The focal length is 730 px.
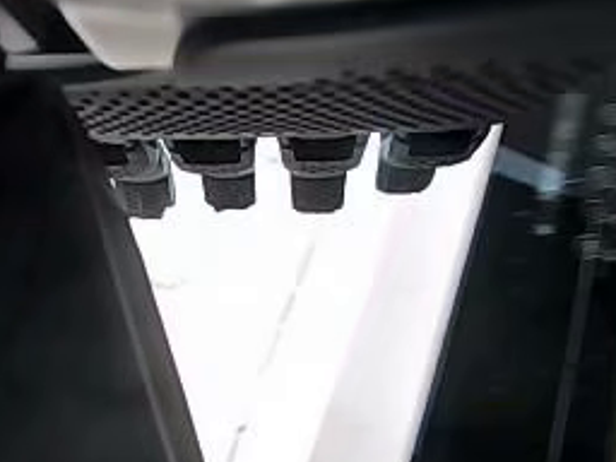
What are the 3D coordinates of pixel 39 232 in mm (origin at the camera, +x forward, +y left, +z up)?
(53, 20, 0)

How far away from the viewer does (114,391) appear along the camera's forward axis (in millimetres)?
58

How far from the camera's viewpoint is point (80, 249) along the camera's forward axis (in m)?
0.057

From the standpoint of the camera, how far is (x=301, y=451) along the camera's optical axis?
273mm

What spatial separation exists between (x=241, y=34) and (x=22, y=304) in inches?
1.03

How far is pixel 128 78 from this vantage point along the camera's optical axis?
0.236ft

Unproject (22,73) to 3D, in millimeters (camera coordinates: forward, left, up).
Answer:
(57, 22, 12)

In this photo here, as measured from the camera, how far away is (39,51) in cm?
6.0

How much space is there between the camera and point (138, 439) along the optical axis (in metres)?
0.060

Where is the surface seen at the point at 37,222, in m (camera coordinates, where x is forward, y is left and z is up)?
(0.053, 0.020, 0.001)

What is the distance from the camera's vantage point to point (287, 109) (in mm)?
84

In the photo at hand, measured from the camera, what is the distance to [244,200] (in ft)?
0.461

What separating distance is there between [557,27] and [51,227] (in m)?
0.042

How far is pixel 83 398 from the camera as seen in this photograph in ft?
0.182
